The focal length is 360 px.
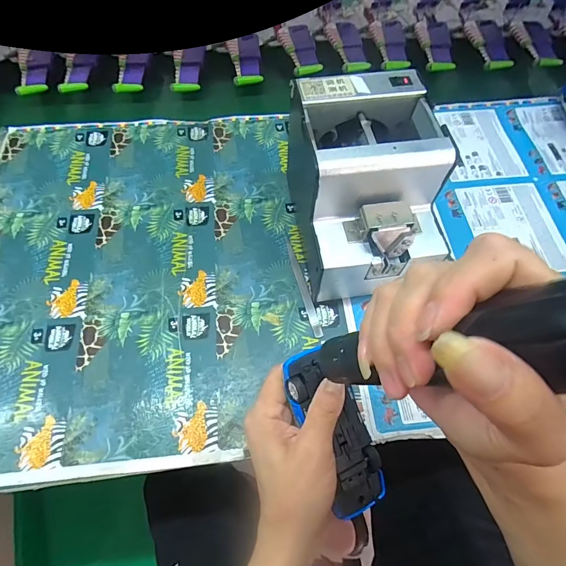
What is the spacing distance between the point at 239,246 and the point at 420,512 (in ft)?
1.18

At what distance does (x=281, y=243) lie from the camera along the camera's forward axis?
1.412ft

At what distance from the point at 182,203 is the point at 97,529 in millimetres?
924

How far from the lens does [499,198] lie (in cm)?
46.8

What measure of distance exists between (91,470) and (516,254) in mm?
364

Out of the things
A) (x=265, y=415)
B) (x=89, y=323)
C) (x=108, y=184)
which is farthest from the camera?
(x=108, y=184)

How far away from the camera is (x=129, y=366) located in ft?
1.18

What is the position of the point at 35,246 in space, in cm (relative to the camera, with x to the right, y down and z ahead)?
(-29.0, -4.3, 41.8)

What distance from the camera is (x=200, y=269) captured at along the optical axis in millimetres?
413

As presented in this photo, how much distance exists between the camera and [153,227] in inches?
17.16

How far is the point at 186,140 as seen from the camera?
501 mm

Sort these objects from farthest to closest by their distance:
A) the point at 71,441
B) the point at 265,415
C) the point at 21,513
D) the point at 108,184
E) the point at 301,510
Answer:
1. the point at 21,513
2. the point at 108,184
3. the point at 71,441
4. the point at 265,415
5. the point at 301,510

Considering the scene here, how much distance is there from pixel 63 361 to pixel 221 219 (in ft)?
0.76

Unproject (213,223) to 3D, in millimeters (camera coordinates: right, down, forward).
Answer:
(-86, -73, 441)

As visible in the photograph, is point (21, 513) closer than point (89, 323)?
No

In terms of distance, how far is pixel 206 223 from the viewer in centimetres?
44.1

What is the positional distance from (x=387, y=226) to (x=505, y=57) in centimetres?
49.7

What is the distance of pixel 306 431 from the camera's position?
0.842ft

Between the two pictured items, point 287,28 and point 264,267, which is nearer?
point 264,267

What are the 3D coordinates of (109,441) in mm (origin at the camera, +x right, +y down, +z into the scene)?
(-160, 146, 329)

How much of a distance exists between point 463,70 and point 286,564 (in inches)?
28.75

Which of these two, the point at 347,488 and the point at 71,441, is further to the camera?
the point at 71,441

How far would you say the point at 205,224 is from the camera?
440 millimetres
